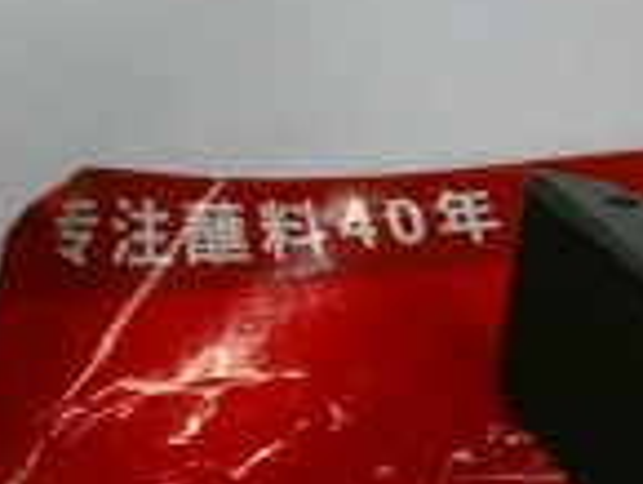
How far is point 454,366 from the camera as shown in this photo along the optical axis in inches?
3.86

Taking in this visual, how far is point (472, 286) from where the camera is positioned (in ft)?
0.345

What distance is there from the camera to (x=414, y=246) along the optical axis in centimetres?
10.9

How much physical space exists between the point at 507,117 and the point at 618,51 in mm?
21

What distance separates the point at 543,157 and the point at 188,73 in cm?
4.6

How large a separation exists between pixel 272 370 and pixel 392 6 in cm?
5.8

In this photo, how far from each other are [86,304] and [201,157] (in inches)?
1.25

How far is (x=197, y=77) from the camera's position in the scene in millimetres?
121

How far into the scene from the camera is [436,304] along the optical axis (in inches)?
4.03

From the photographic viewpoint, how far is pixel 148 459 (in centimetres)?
9.1

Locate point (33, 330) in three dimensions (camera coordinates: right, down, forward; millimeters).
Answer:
(-27, 8, 87)

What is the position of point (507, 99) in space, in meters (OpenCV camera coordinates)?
(0.023, -0.018, 0.130)

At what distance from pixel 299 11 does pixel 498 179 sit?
35 mm

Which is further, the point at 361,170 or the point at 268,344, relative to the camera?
the point at 361,170

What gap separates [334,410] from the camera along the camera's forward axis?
9.8 centimetres

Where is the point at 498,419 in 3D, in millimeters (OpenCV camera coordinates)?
(17, 17, 96)

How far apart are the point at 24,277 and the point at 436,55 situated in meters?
0.066

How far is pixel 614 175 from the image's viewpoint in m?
0.113

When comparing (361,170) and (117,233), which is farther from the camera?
(361,170)

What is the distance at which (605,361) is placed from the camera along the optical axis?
86 mm
